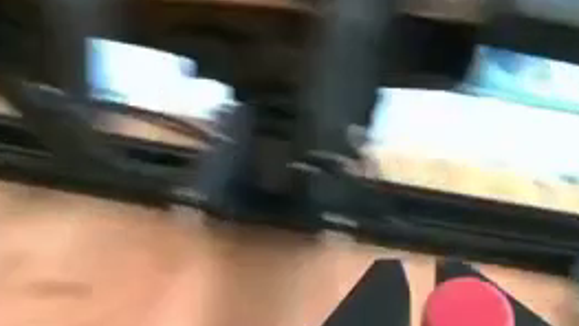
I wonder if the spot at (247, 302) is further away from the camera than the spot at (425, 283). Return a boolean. true
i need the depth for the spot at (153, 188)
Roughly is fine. 21 inches
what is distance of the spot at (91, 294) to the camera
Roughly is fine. 17 inches
